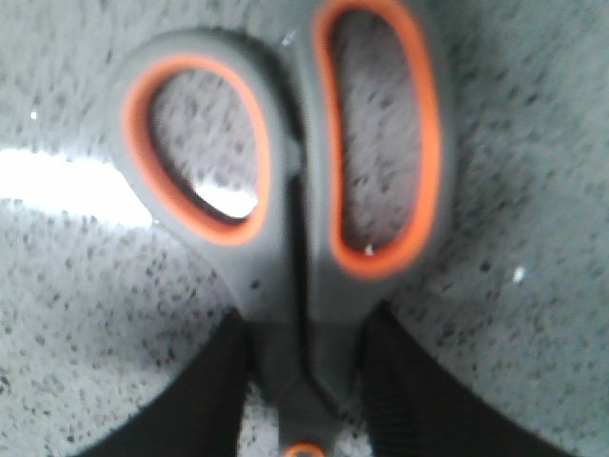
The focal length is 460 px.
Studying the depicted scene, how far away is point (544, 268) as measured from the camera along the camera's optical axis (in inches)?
4.84

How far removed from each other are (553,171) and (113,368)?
125 mm

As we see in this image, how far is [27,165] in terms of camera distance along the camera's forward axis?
0.115 metres

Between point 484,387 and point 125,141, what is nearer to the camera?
point 125,141

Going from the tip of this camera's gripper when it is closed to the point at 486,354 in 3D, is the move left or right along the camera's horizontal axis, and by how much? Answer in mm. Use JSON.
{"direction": "right", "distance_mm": 48}

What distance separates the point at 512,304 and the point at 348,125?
0.064m

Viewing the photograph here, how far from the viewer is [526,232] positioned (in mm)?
121

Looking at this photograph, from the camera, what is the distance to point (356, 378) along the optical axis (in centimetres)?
11.5

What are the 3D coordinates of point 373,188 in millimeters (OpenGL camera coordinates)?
(16, 8, -117)

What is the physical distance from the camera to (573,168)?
0.118 m

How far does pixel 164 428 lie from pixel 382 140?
7.9 cm

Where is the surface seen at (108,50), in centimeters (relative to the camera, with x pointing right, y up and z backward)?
(-4.7, 3.9, -11.0)

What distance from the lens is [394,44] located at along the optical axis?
110 millimetres

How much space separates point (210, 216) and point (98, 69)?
1.71 inches

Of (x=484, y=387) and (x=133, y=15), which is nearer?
(x=133, y=15)

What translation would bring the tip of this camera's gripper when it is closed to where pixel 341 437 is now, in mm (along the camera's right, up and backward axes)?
(9, -30, -15)

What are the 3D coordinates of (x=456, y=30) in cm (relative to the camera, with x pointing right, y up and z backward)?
(3.5, 4.4, -11.0)

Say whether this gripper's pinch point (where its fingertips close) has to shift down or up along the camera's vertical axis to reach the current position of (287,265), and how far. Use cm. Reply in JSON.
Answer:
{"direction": "up", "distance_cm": 2.1}

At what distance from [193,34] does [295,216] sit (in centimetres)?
4.5

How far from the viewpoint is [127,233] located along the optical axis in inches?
4.67

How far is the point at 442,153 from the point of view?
107 millimetres

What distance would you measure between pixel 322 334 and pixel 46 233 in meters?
0.074

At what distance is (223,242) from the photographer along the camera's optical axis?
0.346 ft

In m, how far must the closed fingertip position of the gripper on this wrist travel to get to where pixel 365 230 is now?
0.032
